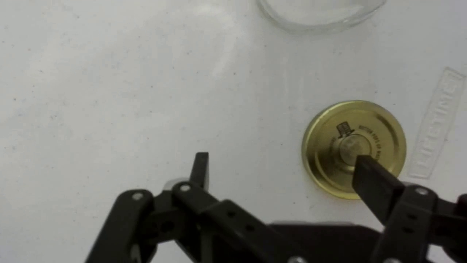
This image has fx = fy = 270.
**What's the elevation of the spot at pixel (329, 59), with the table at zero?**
0 millimetres

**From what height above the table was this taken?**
187 millimetres

